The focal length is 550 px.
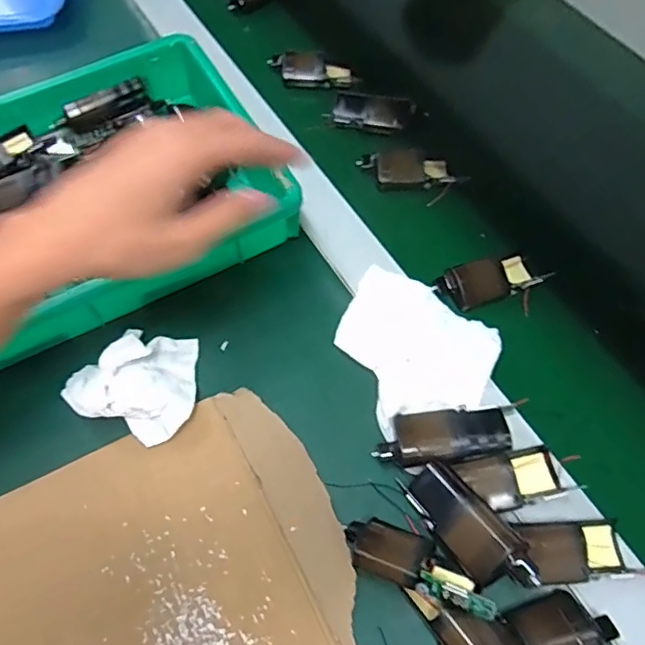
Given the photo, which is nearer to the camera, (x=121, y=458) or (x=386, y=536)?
(x=386, y=536)

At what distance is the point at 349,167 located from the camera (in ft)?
2.374

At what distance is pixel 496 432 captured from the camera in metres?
0.380

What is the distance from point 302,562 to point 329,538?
23 millimetres

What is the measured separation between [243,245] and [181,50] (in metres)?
0.227

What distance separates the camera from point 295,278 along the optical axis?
18.60 inches

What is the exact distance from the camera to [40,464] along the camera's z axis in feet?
1.298

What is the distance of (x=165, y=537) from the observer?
36.5 cm

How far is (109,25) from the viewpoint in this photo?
67.6 cm

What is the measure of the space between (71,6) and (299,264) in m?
0.478

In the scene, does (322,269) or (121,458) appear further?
(322,269)

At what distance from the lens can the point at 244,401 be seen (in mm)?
413

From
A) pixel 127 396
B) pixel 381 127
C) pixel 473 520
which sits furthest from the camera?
pixel 381 127

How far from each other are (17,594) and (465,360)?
35.1cm

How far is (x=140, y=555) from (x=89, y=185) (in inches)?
9.37

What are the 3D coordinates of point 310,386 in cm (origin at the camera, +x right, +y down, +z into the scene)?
(-1.0, 5.0, 42.2)

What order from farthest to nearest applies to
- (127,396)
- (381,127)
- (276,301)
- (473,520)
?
(381,127) → (276,301) → (127,396) → (473,520)

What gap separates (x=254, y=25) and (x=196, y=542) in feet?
1.971

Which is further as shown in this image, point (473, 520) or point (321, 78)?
point (321, 78)

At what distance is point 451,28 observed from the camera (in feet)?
4.452

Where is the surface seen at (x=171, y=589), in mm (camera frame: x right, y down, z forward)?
(-98, 174, 349)

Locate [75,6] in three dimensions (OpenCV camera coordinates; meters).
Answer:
(-0.297, -0.378, 0.672)

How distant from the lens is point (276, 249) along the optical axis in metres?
0.488
